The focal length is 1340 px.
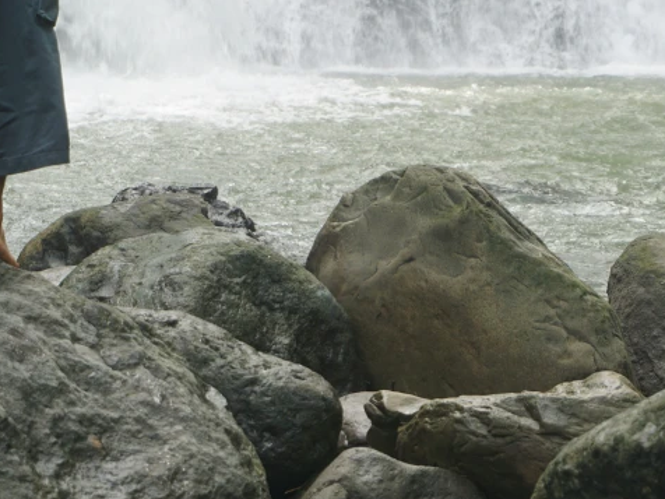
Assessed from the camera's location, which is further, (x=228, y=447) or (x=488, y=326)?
(x=488, y=326)

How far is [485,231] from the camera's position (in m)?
5.50

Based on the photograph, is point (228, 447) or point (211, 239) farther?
point (211, 239)

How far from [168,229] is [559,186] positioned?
4.16 m

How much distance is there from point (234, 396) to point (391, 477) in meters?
0.56

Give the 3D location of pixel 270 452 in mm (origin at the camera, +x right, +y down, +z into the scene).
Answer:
(-195, 638, 4239)

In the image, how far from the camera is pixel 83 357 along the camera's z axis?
3458mm

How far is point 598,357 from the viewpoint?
5.04 metres

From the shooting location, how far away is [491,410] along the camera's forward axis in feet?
13.8

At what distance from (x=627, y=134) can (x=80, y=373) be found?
30.3 ft

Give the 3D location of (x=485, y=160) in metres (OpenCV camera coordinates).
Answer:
(1.24, -0.73, 10.81)

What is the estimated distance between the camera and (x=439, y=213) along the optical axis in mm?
5622

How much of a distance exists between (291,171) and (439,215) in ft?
16.5

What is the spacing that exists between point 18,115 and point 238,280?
164 centimetres

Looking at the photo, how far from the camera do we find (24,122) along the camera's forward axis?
3.60 metres

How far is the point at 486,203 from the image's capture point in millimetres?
5704

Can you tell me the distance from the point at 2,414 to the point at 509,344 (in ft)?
8.19

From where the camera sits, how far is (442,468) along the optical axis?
4.21 m

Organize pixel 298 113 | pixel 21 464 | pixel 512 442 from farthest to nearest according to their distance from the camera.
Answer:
pixel 298 113 > pixel 512 442 > pixel 21 464

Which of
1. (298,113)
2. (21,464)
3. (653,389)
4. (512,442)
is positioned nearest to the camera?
(21,464)

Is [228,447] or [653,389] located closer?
[228,447]

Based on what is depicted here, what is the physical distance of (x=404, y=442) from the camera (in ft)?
14.4

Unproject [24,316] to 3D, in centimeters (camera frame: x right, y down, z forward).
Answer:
(-78, 17, 346)
